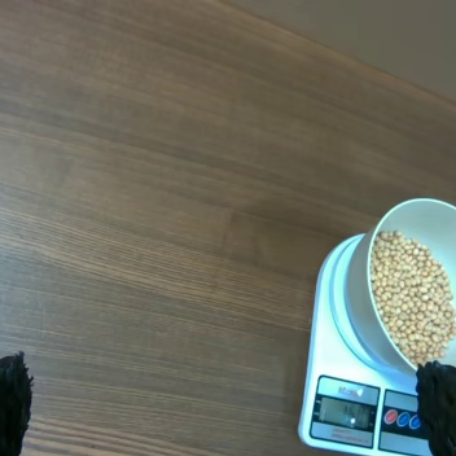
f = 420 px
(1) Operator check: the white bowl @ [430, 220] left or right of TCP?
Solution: right
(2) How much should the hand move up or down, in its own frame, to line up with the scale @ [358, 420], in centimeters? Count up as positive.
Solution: -25.3
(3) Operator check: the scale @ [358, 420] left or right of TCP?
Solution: right
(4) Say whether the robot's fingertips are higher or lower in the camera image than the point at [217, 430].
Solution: higher
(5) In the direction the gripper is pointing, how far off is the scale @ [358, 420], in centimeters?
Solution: 20.1
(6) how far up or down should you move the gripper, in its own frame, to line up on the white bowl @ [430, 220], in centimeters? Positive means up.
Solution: -9.7
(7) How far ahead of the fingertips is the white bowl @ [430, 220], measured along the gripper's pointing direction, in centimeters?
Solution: 30.6
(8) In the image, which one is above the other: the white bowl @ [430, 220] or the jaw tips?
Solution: the white bowl @ [430, 220]
